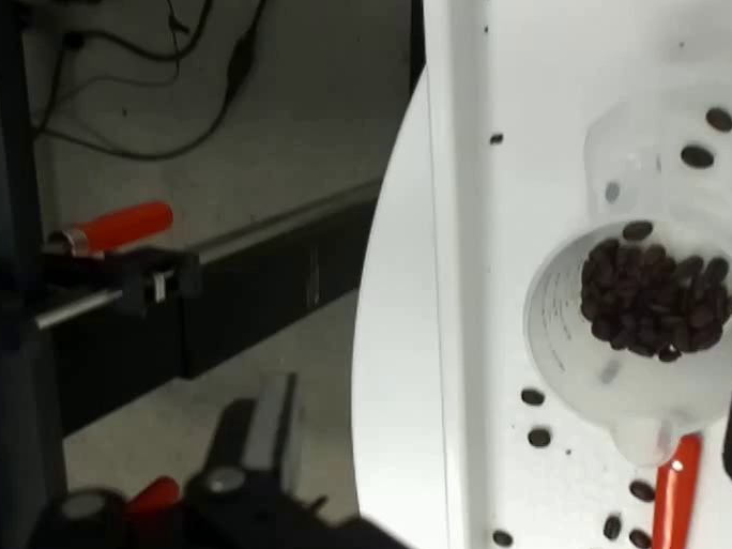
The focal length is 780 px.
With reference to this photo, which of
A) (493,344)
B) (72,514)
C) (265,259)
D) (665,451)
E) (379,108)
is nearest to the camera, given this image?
(72,514)

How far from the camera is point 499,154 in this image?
381 millimetres

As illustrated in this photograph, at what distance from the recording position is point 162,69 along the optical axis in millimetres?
1387

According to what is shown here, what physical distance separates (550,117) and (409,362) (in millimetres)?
154

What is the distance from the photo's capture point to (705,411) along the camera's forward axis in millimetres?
362

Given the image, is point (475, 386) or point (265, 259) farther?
point (265, 259)

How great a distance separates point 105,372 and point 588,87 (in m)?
0.370

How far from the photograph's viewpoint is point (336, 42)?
1.246 metres

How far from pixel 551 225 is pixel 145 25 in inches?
46.49

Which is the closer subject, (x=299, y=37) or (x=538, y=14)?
(x=538, y=14)

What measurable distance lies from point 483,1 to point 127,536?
1.054ft

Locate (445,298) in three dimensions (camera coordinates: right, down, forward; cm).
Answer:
(4.0, 1.2, 39.2)

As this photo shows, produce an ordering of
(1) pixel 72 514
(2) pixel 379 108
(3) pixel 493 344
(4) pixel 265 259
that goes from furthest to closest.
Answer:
(2) pixel 379 108, (4) pixel 265 259, (3) pixel 493 344, (1) pixel 72 514

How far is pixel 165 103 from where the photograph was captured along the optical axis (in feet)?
4.592

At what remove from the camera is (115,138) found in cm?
146.0

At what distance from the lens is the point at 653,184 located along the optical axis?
352 mm

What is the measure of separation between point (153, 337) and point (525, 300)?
327 mm

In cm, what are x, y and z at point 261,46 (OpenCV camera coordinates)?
(-17.0, -37.1, 130.0)

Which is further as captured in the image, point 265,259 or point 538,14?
point 265,259

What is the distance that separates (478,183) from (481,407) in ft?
0.388

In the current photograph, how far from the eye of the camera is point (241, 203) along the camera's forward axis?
54.41 inches

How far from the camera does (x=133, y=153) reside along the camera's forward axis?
1.450 meters

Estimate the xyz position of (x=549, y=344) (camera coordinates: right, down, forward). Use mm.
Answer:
(89, 34, 381)
